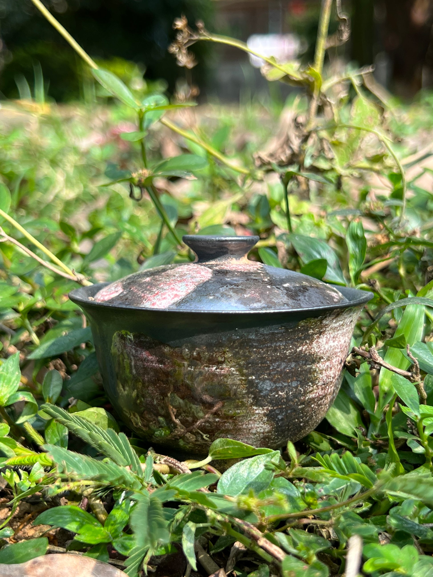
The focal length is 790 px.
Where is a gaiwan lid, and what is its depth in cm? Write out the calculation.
Pixel: (219, 281)
Opposite edges: (97, 292), (345, 299)
Apparent span = √((345 − 97)² + (299 − 292)²) = 248 px
Actual span ≈ 8.0 cm
Distance = focal length × actual span / apparent span = 790 × 8.0 / 248 = 25.5 cm
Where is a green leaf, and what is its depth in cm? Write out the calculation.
Pixel: (98, 437)
Opposite edges: (42, 405), (140, 464)
Apparent span = √((140 − 42)² + (464 − 405)²) = 114 px
Actual span ≈ 3.4 cm
Distance = focal length × actual span / apparent span = 790 × 3.4 / 114 = 23.6 cm
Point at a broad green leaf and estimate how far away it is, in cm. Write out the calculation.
Pixel: (395, 354)
Opposite edges: (377, 407), (425, 299)
Apparent span = √((425 − 377)² + (407 − 299)²) = 118 px
Actual span ≈ 4.1 cm
Distance = focal length × actual span / apparent span = 790 × 4.1 / 118 = 27.4 cm
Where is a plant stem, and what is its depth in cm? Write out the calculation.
Pixel: (322, 509)
Opposite edges: (268, 521), (377, 489)
Apparent span = √((377 − 268)² + (521 − 489)²) = 114 px
Actual span ≈ 3.1 cm
Distance = focal length × actual span / apparent span = 790 × 3.1 / 114 = 21.5 cm
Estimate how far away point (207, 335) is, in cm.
23.5
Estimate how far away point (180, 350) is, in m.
0.24
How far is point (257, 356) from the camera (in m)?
0.24
